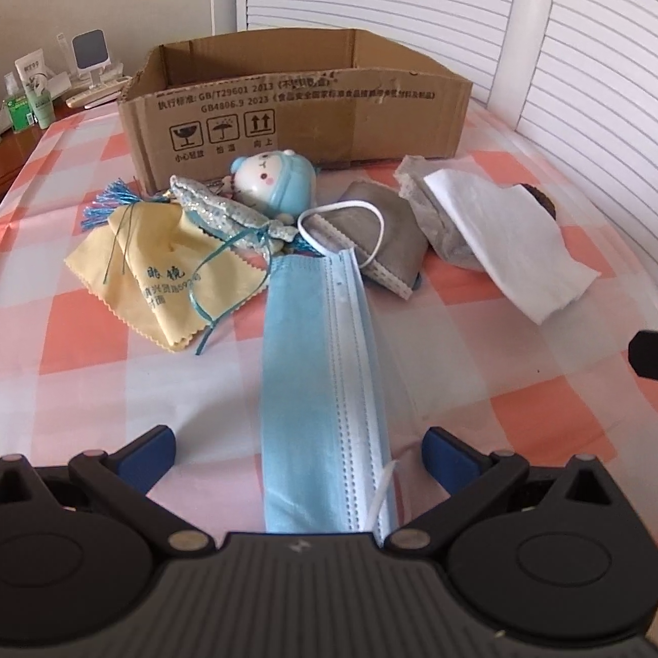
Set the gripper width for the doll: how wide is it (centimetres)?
4.6 centimetres.
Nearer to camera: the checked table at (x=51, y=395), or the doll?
The checked table.
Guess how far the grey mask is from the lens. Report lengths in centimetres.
19.6 centimetres.
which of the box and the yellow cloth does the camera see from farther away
The box.
